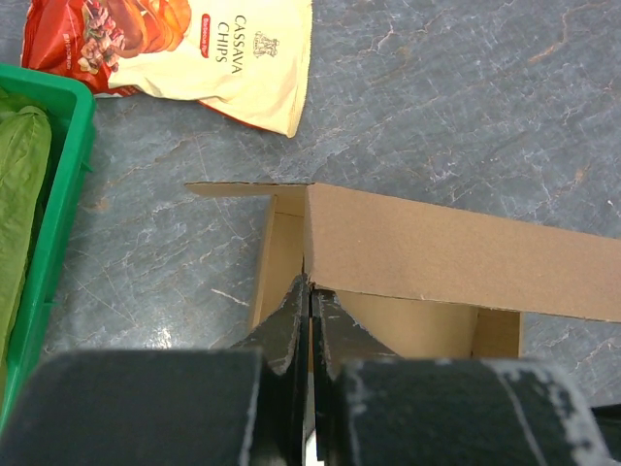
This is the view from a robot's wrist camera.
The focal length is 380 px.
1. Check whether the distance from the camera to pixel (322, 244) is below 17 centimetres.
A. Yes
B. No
A.
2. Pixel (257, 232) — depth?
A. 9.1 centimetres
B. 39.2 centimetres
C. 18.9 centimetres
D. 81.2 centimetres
B.
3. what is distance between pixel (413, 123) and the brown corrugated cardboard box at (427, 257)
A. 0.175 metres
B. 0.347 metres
B.
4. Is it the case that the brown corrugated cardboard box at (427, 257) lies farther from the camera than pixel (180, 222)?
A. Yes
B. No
B.
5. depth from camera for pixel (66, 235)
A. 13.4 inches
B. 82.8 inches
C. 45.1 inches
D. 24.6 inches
A.
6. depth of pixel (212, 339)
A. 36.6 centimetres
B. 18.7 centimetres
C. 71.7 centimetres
A.
